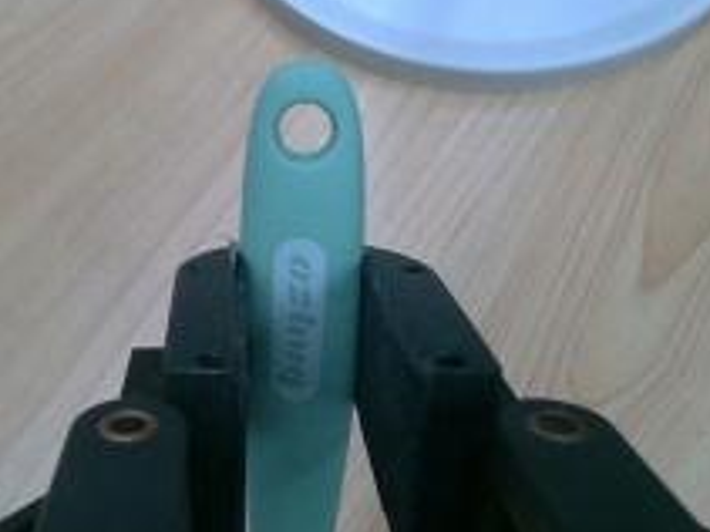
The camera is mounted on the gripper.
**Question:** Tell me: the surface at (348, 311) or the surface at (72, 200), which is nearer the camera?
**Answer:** the surface at (348, 311)

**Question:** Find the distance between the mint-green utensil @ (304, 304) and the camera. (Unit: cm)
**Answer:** around 9.8 cm

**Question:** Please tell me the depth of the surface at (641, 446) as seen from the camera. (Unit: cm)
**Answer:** around 22.5 cm

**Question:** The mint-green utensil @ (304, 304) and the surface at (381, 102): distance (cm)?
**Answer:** around 16.7 cm

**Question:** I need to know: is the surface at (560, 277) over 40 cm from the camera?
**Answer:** no

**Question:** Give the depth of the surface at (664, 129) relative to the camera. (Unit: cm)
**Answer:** around 25.6 cm

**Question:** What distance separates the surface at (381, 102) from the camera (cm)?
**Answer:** around 25.3 cm

